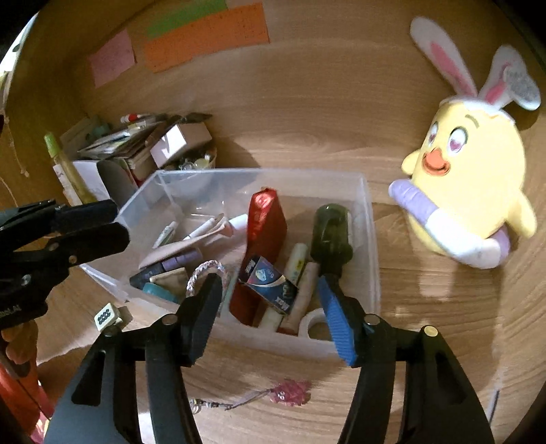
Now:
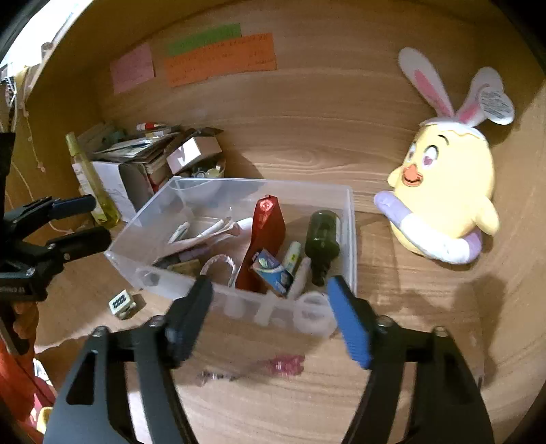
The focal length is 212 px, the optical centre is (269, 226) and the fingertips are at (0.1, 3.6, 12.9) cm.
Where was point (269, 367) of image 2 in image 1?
[271, 396]
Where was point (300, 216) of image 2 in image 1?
[304, 210]
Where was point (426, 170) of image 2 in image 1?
[453, 156]
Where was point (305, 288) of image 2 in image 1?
[311, 301]
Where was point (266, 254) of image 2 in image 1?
[264, 264]
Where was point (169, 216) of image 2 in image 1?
[154, 215]
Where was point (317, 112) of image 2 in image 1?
[319, 90]
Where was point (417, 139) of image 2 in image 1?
[439, 119]
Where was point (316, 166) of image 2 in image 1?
[320, 150]
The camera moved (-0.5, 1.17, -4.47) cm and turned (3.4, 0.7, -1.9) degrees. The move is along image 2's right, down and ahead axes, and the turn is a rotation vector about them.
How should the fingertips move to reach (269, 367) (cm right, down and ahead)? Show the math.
Match in image 1: (271, 396)
Lens distortion: too large to triangulate
Depth by eye: about 16.6 cm
Right of the camera: about 0.0 cm
Down from the camera: about 13.1 cm
Offset = (right, down, depth) - fingertips = (0.0, 13.1, 16.6) - (0.1, 3.6, 12.9) = (-0.1, 9.5, 3.7) cm
Between the fingers? no
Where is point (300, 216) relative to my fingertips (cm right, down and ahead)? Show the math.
Match in image 1: (304, 210)
Lens distortion: small
With the camera's turn undone = (304, 210) rotated by (-3.4, -0.7, 1.9) degrees = (302, 224)
Shift in y = 224 - 216 = 8 px, too small to triangulate
Depth by eye: about 28.7 cm
Right of the camera = (x - centre x) * depth / focal length = (300 - 269) * 28.7 / 212 = 4.2 cm
Down from the camera = (y - centre y) * depth / focal length = (216 - 226) * 28.7 / 212 = -1.4 cm
Offset = (right, down, depth) - fingertips = (4.2, -1.4, 28.7) - (0.1, 3.6, 12.9) = (4.1, -5.0, 15.8) cm
Between the fingers? no
